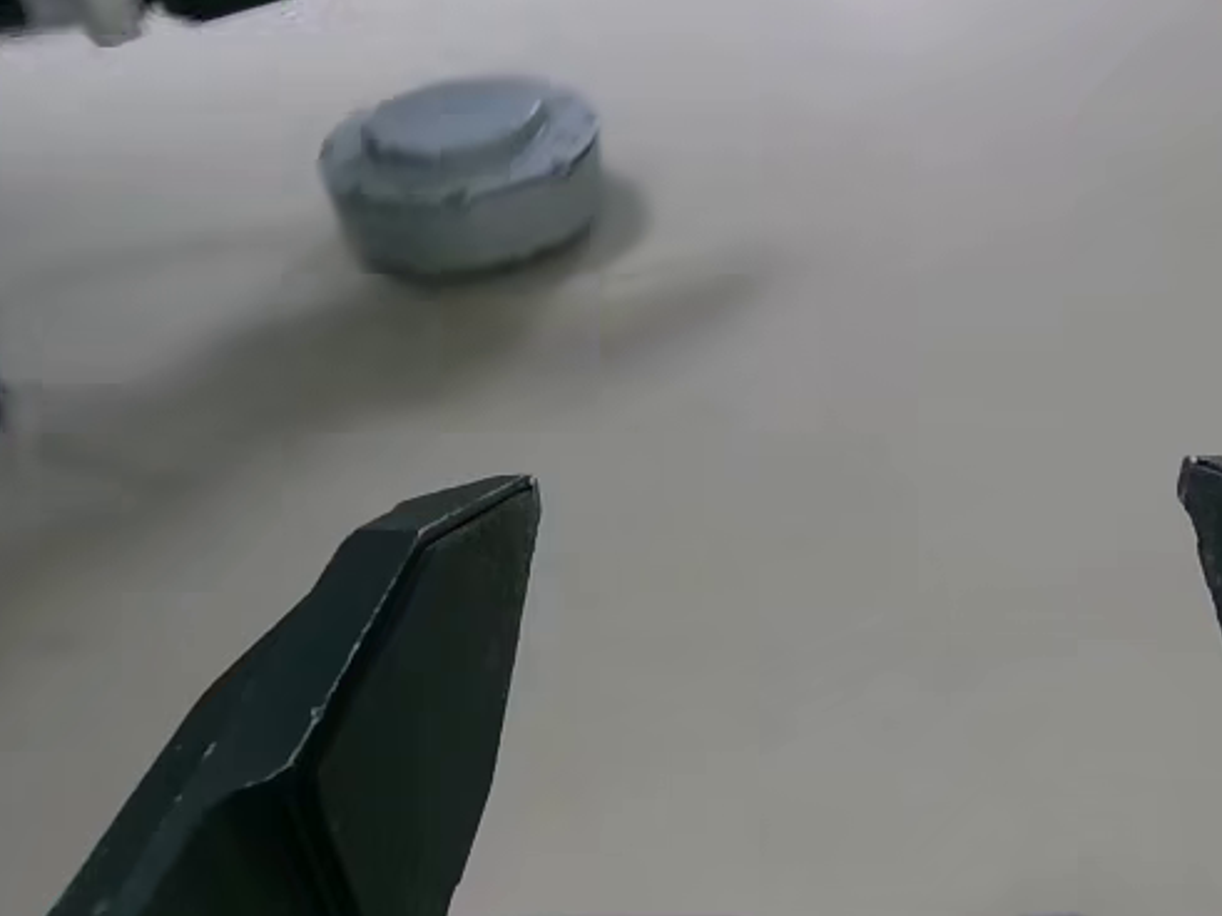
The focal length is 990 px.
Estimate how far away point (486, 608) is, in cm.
8.7
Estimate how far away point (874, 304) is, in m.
0.288
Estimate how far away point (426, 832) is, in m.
0.072
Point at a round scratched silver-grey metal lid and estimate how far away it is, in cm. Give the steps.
Position in the image: (456, 180)
Edges: (336, 208), (599, 143)
Size in pixels = √((599 - 336)² + (208 - 143)²) = 271 px
Real size ≈ 8.3 cm
Distance from the camera = focal length · real size / size in pixels = 990 · 8.3 / 271 = 30.3 cm
